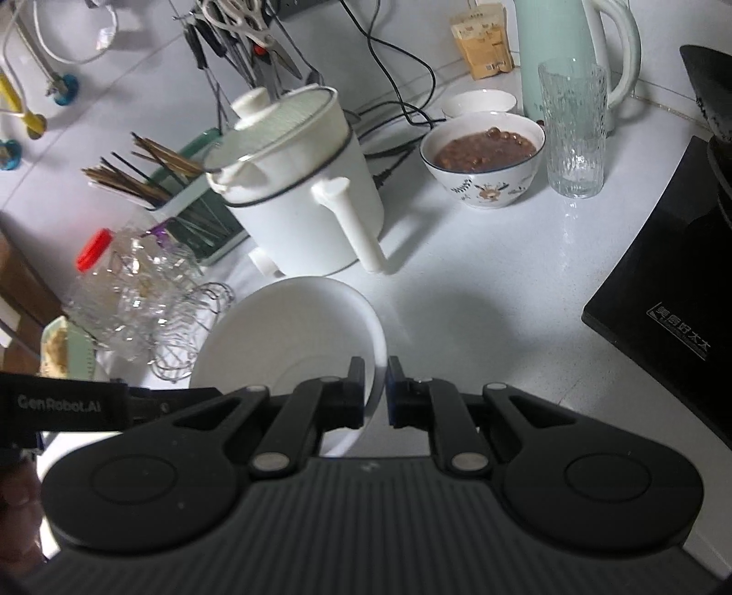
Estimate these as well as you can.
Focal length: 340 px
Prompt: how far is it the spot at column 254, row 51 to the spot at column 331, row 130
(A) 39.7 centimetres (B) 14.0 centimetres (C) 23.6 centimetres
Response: (C)

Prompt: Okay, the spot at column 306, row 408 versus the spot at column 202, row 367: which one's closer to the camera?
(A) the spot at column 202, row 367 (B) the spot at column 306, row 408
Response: (B)

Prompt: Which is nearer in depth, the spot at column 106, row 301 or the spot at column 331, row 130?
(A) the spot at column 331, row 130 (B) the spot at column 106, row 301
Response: (A)

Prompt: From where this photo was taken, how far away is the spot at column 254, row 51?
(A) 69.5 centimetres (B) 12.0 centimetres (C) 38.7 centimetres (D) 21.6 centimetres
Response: (C)

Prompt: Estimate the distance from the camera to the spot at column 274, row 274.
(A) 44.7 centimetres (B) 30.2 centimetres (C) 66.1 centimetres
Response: (A)

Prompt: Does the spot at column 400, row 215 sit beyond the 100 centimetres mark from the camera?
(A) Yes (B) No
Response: (B)

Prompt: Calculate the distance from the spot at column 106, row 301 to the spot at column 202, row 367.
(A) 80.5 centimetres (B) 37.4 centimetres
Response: (B)

